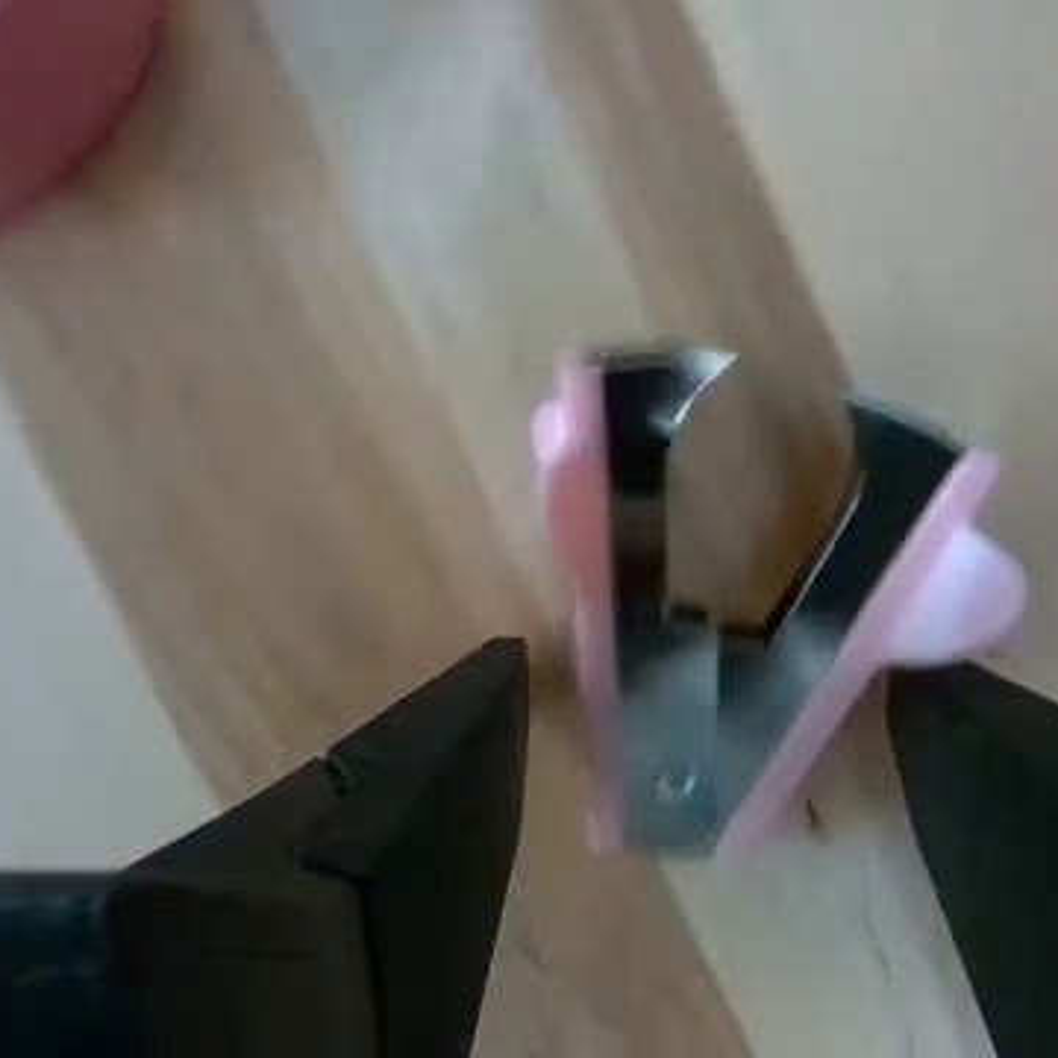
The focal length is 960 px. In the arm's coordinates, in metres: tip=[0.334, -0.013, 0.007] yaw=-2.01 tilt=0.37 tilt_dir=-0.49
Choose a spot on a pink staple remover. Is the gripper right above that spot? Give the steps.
Pink staple remover: pixel (718, 703)
Where the gripper would land: (718, 703)
Error right in the image ≈ -0.001 m
Error up in the image ≈ 0.002 m
Image right, in the arm's axes = (cos(yaw), sin(yaw)) = (cos(-2.01), sin(-2.01)) = (-0.425, -0.905)
Image up, in the arm's axes = (-sin(yaw), cos(yaw)) = (0.905, -0.425)
Move = error right * image right + error up * image up = -0.001 * (-0.425, -0.905) + 0.002 * (0.905, -0.425) = (0.002, 0.000) m
New position = tip + move = (0.334, -0.013) + (0.002, 0.000) = (0.336, -0.013) m
Length of the move = sqrt(0.002^2 + 0.000^2) = 0.002 m
Lined up (within 0.02 m)? 0.002 < 0.02, so yes
